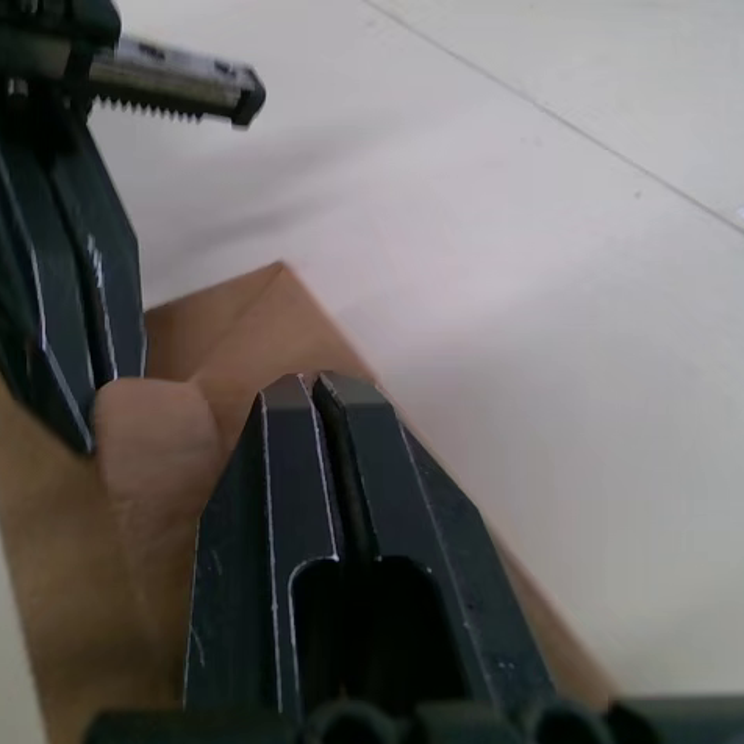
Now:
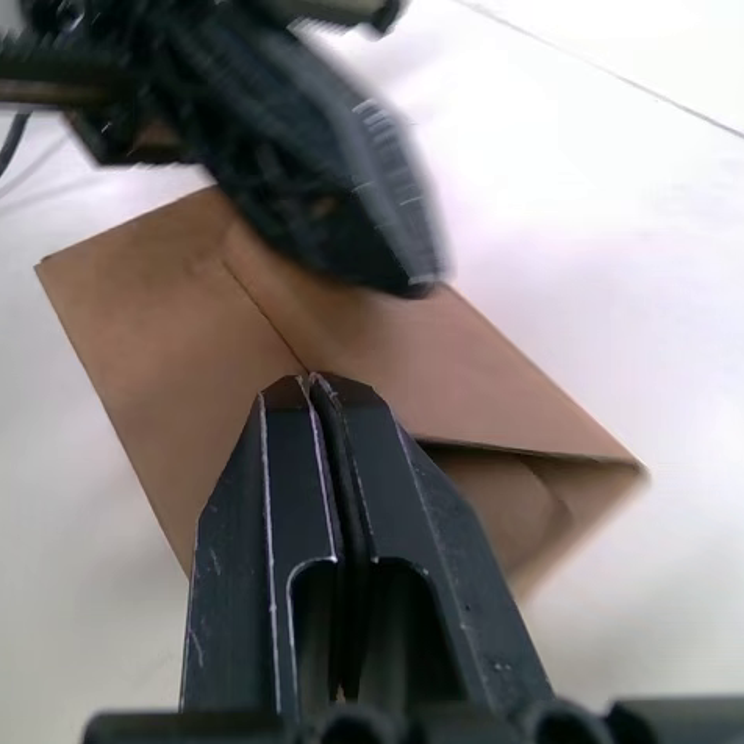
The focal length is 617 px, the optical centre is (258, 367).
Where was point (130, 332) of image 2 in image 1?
hidden
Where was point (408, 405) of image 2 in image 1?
hidden
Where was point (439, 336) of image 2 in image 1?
hidden
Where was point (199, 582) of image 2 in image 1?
on the gripper
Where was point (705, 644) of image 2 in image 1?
out of view
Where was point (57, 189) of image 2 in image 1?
hidden
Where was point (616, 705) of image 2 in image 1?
on the gripper
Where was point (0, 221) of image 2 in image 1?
out of view
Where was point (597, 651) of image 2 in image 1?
out of view
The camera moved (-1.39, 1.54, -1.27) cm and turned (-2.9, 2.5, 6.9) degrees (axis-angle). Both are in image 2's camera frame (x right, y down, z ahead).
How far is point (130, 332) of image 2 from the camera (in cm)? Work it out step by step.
In image 1: hidden, so can't triangulate
Depth ≈ 12.2 cm
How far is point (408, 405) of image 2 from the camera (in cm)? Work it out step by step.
In image 1: hidden, so can't triangulate
Depth ≈ 10.5 cm
